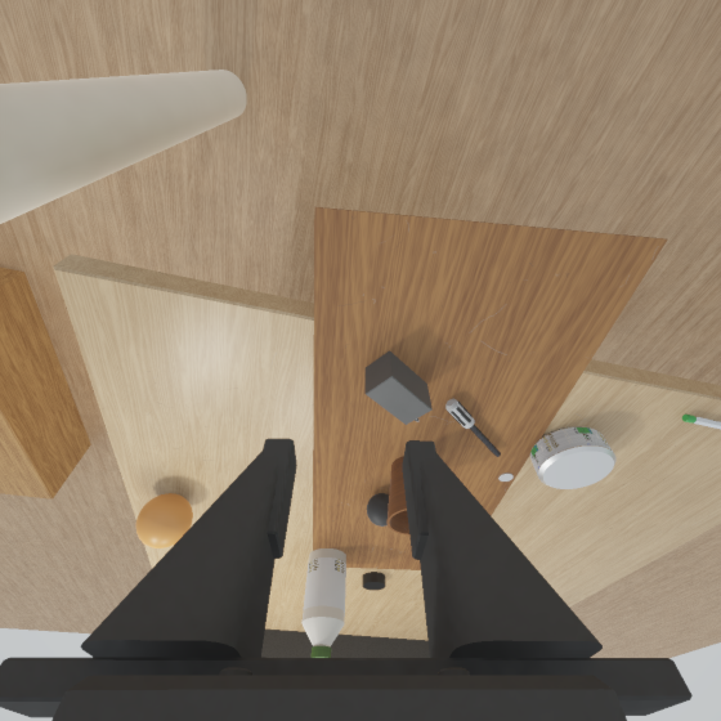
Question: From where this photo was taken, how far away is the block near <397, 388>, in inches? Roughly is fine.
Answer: Around 13 inches

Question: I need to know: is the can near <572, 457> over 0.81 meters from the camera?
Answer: No

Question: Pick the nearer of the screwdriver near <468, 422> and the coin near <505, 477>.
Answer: The screwdriver

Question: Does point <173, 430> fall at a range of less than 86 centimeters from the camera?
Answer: Yes

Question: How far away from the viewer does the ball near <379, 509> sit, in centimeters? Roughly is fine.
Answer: Around 48 centimeters

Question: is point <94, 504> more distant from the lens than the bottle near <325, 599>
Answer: Yes

